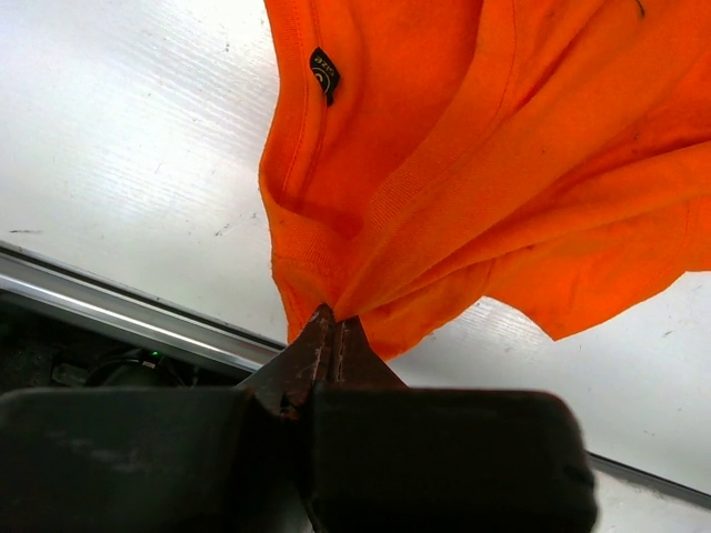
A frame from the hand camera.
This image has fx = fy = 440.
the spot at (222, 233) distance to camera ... 0.251 m
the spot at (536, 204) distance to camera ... 0.223 m
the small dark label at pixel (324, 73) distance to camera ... 0.202 m
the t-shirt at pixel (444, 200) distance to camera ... 0.205 m
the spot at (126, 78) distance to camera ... 0.216 m
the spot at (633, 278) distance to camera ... 0.252 m
